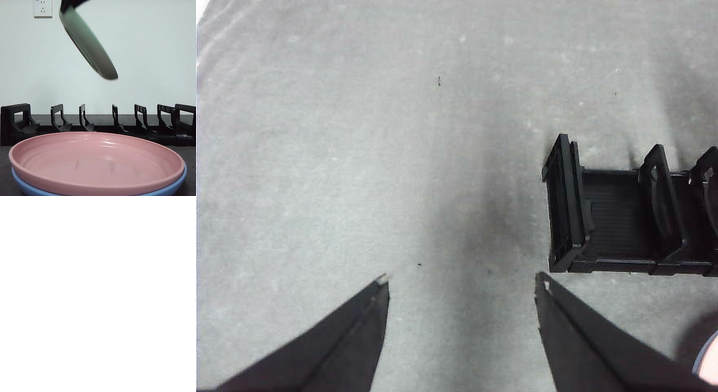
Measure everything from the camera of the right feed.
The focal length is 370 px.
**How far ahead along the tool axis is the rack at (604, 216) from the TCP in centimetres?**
approximately 26.9 cm

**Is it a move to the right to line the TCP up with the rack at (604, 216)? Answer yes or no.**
yes

